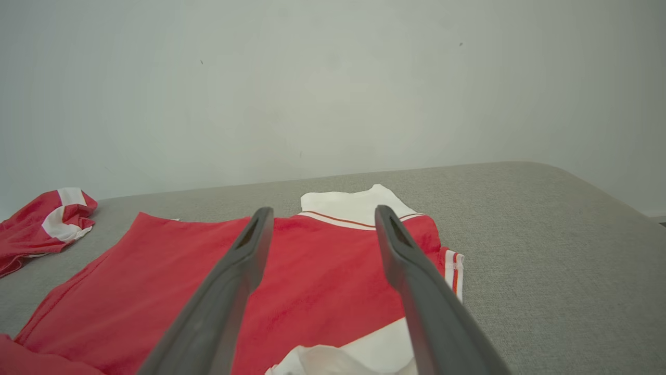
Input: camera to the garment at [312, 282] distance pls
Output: 9.7 inches from the camera.
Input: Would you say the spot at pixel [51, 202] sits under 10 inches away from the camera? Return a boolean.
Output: false
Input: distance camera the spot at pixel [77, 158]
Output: Roughly 28.3 inches from the viewpoint.
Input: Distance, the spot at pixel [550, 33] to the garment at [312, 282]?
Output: Somewhere around 27.0 inches.
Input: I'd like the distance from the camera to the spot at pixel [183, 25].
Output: Maybe 21.6 inches.
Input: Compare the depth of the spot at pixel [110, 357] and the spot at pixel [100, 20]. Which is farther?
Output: The spot at pixel [100, 20] is more distant.
